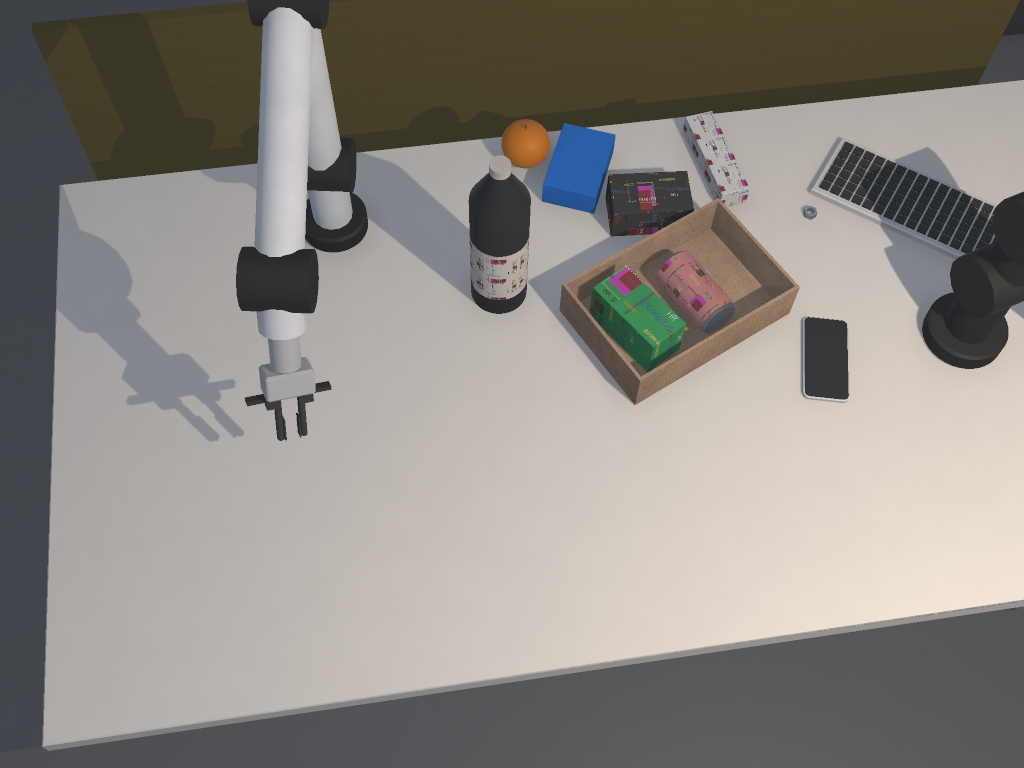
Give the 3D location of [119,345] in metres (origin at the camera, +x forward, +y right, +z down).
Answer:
(1.863, -0.600, -0.059)

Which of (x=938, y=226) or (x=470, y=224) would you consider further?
(x=938, y=226)

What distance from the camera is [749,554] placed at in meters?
1.71

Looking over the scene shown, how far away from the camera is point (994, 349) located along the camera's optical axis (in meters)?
1.84

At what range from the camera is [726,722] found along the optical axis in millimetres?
2482

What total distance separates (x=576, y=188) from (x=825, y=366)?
0.48m

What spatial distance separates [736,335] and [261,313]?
727mm

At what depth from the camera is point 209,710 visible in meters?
1.60

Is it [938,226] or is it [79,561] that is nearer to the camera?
[79,561]

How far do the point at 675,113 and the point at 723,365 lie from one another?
0.76 meters

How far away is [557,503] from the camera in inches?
68.80

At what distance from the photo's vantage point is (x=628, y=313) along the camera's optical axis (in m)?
1.81

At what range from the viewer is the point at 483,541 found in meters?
1.72

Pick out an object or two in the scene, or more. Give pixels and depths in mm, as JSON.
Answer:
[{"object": "box", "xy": [636, 318], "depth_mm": 1806}]

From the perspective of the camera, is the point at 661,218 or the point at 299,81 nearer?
the point at 299,81

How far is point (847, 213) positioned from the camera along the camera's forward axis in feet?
6.58

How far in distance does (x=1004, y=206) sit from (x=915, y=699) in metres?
1.28

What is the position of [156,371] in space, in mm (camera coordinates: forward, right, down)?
(1842, -538, -19)
